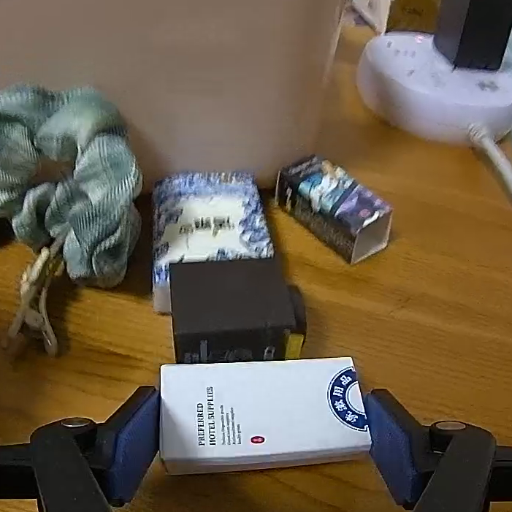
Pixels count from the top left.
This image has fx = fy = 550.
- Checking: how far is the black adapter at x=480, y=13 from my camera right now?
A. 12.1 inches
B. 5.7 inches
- A
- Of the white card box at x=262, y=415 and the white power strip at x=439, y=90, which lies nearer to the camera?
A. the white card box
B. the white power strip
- A
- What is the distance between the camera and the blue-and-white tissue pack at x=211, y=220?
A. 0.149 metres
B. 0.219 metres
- B
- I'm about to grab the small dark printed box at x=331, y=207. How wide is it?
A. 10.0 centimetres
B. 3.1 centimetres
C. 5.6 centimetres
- B
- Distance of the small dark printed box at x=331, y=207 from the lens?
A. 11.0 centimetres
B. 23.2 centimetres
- B
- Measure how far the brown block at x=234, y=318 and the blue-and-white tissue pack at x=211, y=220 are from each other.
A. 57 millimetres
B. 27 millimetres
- A
